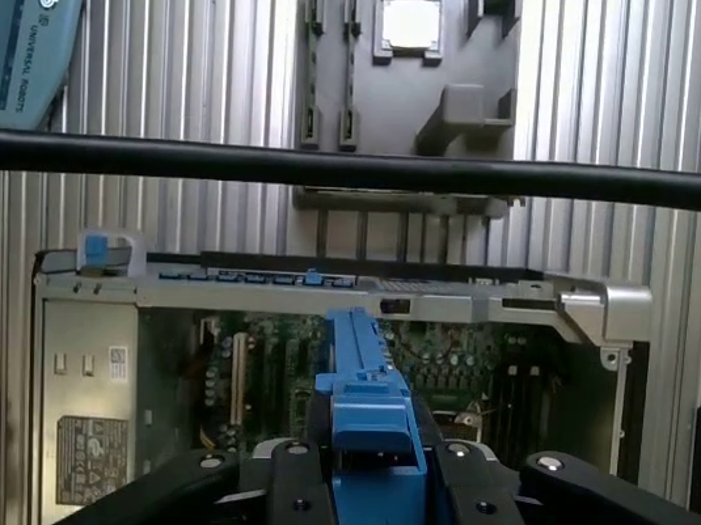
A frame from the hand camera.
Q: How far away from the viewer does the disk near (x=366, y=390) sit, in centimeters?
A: 12.6 centimeters
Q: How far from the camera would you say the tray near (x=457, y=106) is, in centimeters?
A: 35.9 centimeters
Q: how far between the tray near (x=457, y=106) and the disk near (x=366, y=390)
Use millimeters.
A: 279 millimeters
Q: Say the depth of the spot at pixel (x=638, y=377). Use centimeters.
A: 34.7 centimeters
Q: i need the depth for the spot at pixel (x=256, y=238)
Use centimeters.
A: 50.5 centimeters
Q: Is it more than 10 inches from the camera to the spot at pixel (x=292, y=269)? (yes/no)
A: yes
